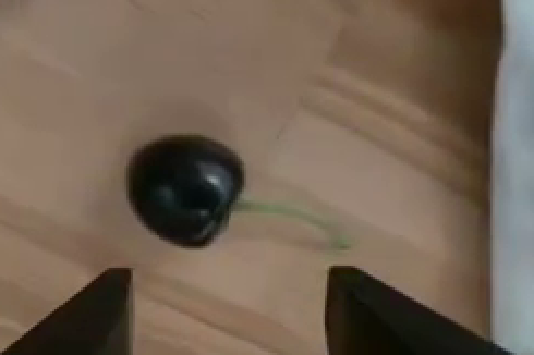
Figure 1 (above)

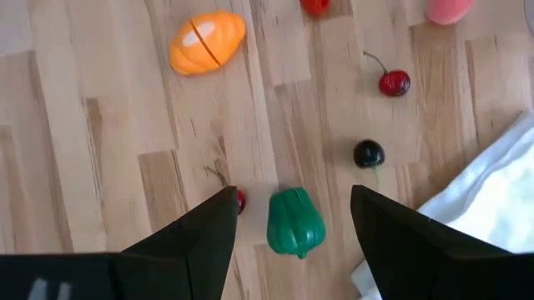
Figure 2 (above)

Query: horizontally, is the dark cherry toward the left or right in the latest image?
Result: right
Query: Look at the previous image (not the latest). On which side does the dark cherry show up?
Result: left
